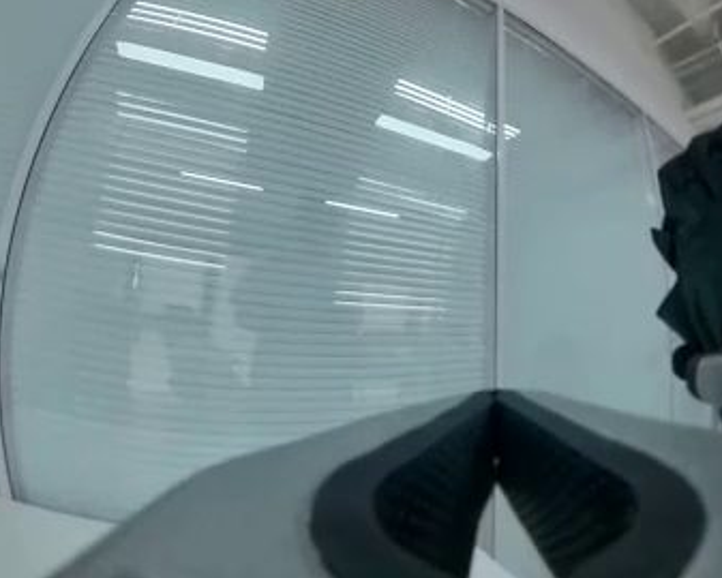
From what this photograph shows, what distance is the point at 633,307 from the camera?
1174mm

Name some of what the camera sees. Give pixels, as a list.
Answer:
- glass wall (256, 183)

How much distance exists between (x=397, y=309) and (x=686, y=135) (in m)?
2.938

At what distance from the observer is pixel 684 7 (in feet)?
3.743

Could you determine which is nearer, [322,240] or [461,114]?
[322,240]

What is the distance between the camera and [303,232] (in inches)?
31.84

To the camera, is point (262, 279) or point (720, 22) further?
point (720, 22)

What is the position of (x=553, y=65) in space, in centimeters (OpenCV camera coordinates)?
(86.2, -108.3, 112.1)

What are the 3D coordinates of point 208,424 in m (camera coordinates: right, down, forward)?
(-0.347, 0.301, 0.732)

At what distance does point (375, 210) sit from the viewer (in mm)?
860

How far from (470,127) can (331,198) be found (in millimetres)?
547

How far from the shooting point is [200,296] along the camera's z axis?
745 millimetres

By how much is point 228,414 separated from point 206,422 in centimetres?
5.2

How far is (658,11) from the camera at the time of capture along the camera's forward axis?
1335 mm

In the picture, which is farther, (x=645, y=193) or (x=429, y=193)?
(x=645, y=193)

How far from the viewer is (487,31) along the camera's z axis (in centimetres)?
100.9

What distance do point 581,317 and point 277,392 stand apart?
108.1cm

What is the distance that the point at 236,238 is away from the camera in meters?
0.768
